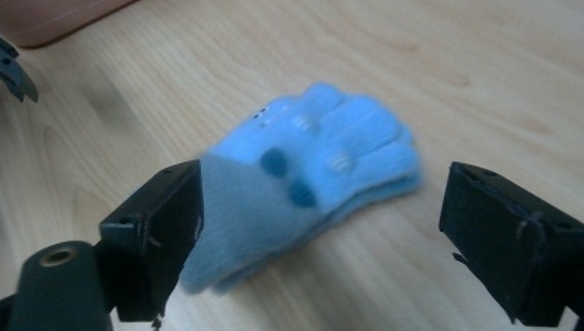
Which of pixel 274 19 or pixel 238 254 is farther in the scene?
pixel 274 19

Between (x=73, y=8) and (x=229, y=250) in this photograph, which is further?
(x=73, y=8)

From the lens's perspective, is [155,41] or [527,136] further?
[155,41]

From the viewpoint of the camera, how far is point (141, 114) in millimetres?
205

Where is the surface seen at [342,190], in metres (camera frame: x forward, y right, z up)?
(0.152, 0.024, -0.012)

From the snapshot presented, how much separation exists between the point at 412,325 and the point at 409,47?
0.172 meters

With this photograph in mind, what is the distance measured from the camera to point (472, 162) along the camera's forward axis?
16.9cm

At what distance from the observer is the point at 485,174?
0.280ft

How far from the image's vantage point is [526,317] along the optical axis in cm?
6.8

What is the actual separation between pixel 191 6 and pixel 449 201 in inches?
9.92

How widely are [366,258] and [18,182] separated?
205mm

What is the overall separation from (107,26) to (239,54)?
0.396ft

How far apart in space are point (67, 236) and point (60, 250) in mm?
130

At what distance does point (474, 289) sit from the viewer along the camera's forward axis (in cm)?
13.9

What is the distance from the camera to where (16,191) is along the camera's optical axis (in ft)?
0.604

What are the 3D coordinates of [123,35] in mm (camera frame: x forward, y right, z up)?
(247, -133, 102)

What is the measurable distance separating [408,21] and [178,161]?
18.7cm

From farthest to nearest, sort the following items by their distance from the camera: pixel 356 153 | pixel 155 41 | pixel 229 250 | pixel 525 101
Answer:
pixel 155 41 > pixel 525 101 > pixel 356 153 > pixel 229 250

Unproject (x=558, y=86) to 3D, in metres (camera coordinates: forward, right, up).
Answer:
(0.189, 0.160, 0.047)

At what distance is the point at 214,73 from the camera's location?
0.218 m

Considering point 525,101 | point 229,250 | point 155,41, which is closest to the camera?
point 229,250

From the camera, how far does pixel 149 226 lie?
0.067 meters

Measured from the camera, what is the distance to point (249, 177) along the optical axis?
150mm
